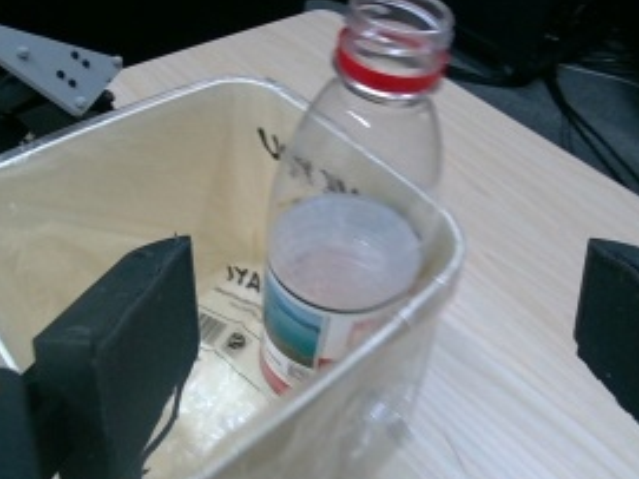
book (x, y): Not in this picture.
shallower of pixel (486, 369) and pixel (364, 279): pixel (364, 279)
